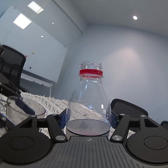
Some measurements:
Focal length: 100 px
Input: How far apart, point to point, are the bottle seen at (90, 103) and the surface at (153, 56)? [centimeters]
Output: They're about 190.3 cm apart.
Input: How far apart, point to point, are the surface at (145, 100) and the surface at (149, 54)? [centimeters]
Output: They're about 86.9 cm apart.
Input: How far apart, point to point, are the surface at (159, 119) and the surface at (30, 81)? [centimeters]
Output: They're about 243.4 cm apart.
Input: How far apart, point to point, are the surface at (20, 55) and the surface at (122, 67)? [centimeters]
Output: They're about 167.1 cm apart.
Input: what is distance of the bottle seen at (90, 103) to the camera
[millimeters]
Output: Estimated at 95 mm.
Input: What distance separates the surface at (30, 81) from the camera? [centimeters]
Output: Somewhere near 171.1 cm.
